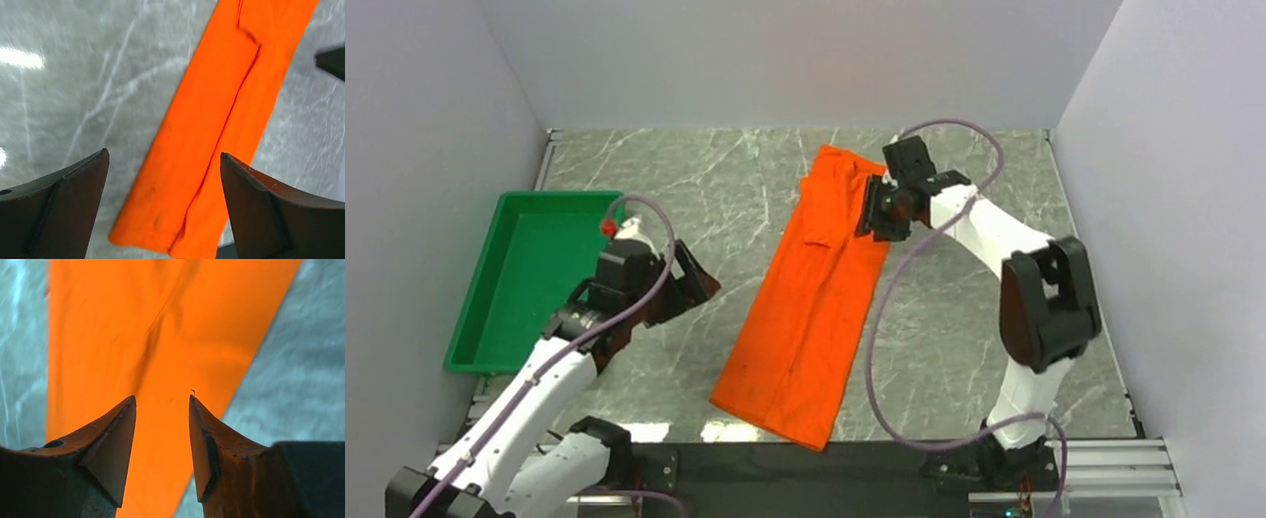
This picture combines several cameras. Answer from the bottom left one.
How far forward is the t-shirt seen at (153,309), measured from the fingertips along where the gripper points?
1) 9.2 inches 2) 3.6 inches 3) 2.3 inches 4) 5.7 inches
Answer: 2) 3.6 inches
